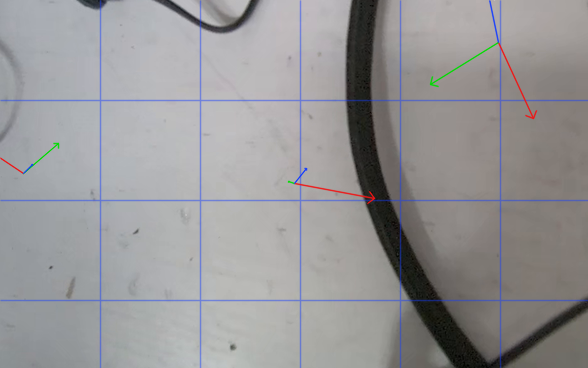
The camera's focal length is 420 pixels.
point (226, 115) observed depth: 13.1 cm
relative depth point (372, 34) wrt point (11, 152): -8.3 cm
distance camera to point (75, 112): 16.5 cm
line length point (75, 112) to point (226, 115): 6.2 cm
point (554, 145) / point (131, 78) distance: 12.7 cm
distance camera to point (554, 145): 8.1 cm
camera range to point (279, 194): 12.2 cm
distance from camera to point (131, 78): 15.0 cm
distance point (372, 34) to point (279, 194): 4.7 cm
